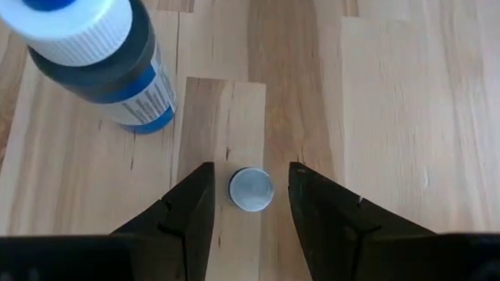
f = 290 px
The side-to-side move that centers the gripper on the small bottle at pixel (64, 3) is 4.3 centimeters left.
